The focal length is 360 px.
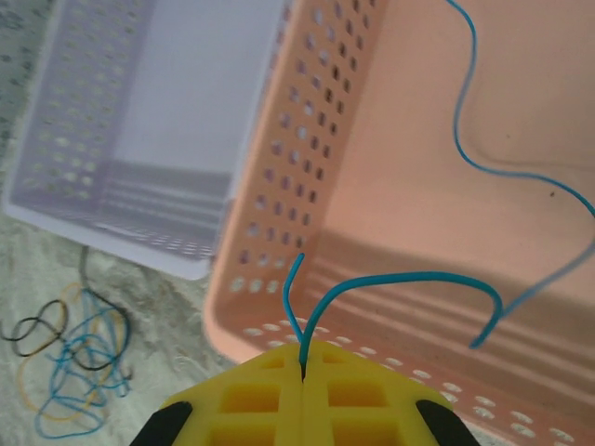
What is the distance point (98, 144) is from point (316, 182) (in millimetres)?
256

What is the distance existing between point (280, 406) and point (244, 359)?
0.347ft

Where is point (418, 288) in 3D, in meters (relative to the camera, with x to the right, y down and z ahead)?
(0.069, 0.037, 0.208)

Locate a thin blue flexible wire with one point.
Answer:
(409, 276)

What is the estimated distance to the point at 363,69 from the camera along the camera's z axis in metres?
0.240

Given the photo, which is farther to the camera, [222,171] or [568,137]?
[222,171]

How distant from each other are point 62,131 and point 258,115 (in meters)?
0.251

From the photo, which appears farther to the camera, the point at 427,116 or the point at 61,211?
the point at 61,211

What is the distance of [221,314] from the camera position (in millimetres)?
179

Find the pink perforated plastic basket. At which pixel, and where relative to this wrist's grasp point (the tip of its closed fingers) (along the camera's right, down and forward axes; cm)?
(390,167), offset (5.7, -7.0, 13.5)

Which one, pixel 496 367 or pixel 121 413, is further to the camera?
pixel 121 413

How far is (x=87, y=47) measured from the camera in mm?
341

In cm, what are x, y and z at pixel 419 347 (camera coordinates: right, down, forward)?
(6.8, 7.0, 20.3)

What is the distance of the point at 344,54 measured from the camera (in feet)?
0.730

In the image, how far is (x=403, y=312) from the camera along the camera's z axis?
0.210 metres

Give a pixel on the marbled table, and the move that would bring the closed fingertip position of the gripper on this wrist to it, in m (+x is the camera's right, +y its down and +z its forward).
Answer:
(167, 316), offset (-0.111, 0.043, 0.211)

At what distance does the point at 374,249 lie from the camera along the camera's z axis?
0.225 meters

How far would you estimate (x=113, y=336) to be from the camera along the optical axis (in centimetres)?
33.2

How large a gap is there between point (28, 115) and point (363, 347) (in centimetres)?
33.4

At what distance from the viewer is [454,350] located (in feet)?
0.637
